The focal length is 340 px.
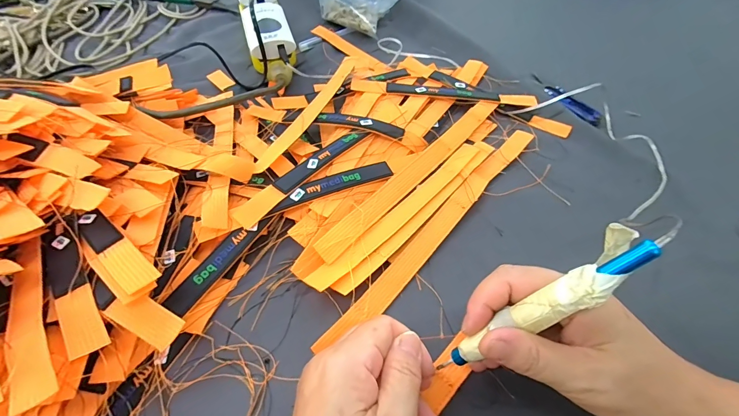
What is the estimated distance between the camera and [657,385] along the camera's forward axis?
0.171 metres

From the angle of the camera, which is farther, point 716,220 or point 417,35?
point 417,35

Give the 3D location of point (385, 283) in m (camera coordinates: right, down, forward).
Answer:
(0.013, 0.058, 0.267)

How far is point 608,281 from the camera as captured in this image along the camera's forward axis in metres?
0.166

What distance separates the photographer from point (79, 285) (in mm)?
213

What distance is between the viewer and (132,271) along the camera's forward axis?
0.217m

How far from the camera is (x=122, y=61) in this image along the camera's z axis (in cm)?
47.9

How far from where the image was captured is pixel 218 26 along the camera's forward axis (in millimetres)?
541

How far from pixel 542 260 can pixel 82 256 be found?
334mm

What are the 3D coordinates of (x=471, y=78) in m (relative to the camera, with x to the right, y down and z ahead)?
(0.132, -0.168, 0.446)

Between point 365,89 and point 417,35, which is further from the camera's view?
point 417,35

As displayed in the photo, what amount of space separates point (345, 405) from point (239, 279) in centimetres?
15.5

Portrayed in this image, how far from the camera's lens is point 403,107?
399mm

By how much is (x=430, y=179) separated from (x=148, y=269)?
24.4cm

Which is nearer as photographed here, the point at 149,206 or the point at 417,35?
the point at 149,206

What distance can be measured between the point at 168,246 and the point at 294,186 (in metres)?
0.111

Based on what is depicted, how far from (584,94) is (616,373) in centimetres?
35.1

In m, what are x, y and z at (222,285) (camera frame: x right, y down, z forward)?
(-0.116, 0.061, 0.270)

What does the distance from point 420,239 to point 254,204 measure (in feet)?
0.478

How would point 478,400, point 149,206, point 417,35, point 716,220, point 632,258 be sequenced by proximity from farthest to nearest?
point 417,35 > point 716,220 > point 149,206 > point 478,400 > point 632,258

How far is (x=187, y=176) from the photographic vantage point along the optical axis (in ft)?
1.057

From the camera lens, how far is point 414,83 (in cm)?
43.6

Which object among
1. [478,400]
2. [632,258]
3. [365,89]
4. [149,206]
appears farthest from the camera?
[365,89]
